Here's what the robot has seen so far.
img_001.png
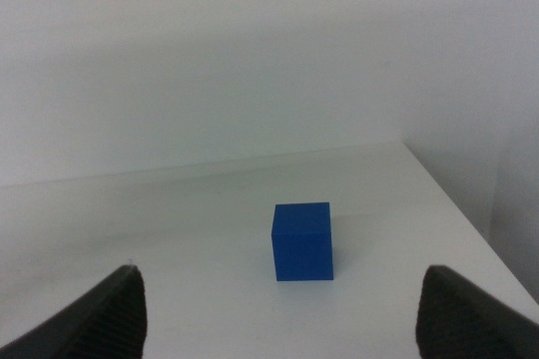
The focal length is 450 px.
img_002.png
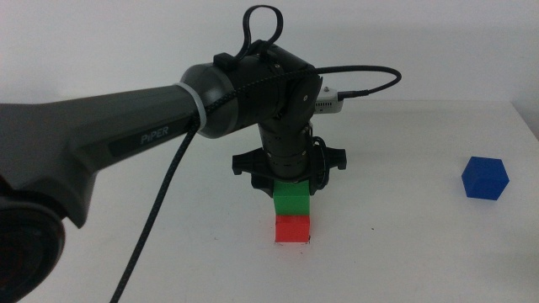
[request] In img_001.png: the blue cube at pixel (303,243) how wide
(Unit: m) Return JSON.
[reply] {"estimate_m": 0.048}
